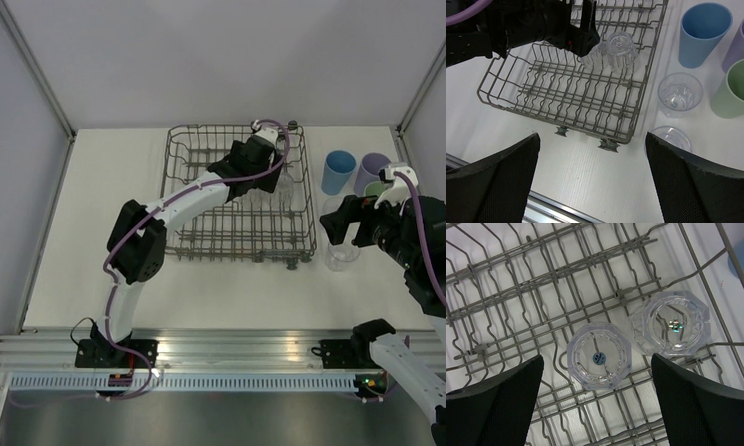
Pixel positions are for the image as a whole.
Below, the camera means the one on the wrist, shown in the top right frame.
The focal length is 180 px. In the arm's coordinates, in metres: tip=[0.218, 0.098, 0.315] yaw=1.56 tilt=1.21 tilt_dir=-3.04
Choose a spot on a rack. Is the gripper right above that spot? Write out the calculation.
Rack: pixel (539, 93)
Going straight down, the gripper lands at: (628, 161)
Offset right in the image ≈ -0.253 m
Offset up in the image ≈ 0.205 m
Image right, in the arm's axes = (cos(yaw), sin(yaw)) = (cos(1.56), sin(1.56)) = (0.011, 1.000)
Image up, in the arm's axes = (-sin(yaw), cos(yaw)) = (-1.000, 0.011)
Move = offset right · image right + offset up · image up = -0.253 · (0.011, 1.000) + 0.205 · (-1.000, 0.011) = (-0.208, -0.251) m
Target = tip + move = (0.218, 0.098) + (-0.208, -0.251) = (0.010, -0.153) m
Length of the move = √((-0.208)² + (-0.251)²) = 0.326 m
Lined up (within 0.02 m)? 0.326 ≥ 0.02, so no
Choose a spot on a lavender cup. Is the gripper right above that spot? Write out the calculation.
Lavender cup: pixel (737, 44)
Going straight down, the gripper lands at: (628, 161)
Offset right in the image ≈ 0.227 m
Offset up in the image ≈ 0.200 m
Image right, in the arm's axes = (cos(yaw), sin(yaw)) = (cos(1.56), sin(1.56)) = (0.011, 1.000)
Image up, in the arm's axes = (-sin(yaw), cos(yaw)) = (-1.000, 0.011)
Move = offset right · image right + offset up · image up = 0.227 · (0.011, 1.000) + 0.200 · (-1.000, 0.011) = (-0.198, 0.229) m
Target = tip + move = (0.218, 0.098) + (-0.198, 0.229) = (0.020, 0.327) m
Length of the move = √((-0.198)² + 0.229²) = 0.303 m
Lined up (within 0.02 m)? 0.303 ≥ 0.02, so no
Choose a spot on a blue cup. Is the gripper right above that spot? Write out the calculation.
Blue cup: pixel (704, 32)
Going straight down, the gripper lands at: (628, 161)
Offset right in the image ≈ 0.192 m
Offset up in the image ≈ 0.267 m
Image right, in the arm's axes = (cos(yaw), sin(yaw)) = (cos(1.56), sin(1.56)) = (0.011, 1.000)
Image up, in the arm's axes = (-sin(yaw), cos(yaw)) = (-1.000, 0.011)
Move = offset right · image right + offset up · image up = 0.192 · (0.011, 1.000) + 0.267 · (-1.000, 0.011) = (-0.265, 0.195) m
Target = tip + move = (0.218, 0.098) + (-0.265, 0.195) = (-0.047, 0.293) m
Length of the move = √((-0.265)² + 0.195²) = 0.329 m
Lined up (within 0.02 m)? 0.329 ≥ 0.02, so no
